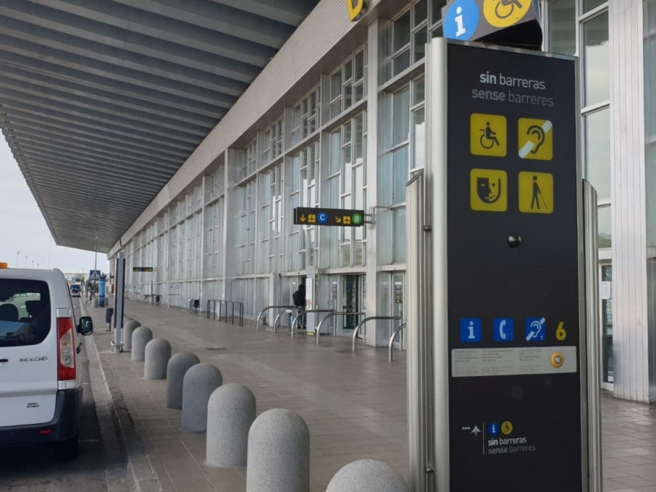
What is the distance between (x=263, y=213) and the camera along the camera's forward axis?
3125 centimetres

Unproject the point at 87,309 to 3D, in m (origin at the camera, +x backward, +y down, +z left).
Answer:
(-43.13, 4.05, 15.23)

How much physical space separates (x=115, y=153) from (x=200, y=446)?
3762 centimetres

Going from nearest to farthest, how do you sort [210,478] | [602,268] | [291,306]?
[210,478]
[602,268]
[291,306]

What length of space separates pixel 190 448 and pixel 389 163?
1302 cm

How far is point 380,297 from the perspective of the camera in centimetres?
1821

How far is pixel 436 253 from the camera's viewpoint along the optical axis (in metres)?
3.46

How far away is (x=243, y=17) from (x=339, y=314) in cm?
1034

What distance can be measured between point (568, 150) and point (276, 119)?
2588 cm

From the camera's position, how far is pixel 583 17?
36.4 feet

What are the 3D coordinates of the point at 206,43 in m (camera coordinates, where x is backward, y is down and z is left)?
(-23.15, -6.89, 4.15)

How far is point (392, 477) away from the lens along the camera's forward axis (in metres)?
3.45

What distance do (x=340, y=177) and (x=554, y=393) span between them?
18.9 m

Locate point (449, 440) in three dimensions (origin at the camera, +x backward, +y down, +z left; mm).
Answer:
(-3422, 976, -611)

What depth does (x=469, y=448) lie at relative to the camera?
3.46 m

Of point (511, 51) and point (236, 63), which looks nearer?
point (511, 51)

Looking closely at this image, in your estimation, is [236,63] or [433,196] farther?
[236,63]

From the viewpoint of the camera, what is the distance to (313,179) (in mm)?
24950

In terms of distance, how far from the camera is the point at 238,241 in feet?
116

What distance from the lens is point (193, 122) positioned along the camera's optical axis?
33930mm

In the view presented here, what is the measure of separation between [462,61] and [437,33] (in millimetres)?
13436

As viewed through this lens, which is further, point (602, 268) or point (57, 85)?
point (57, 85)

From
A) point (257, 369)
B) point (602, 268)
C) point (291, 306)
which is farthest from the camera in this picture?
point (291, 306)
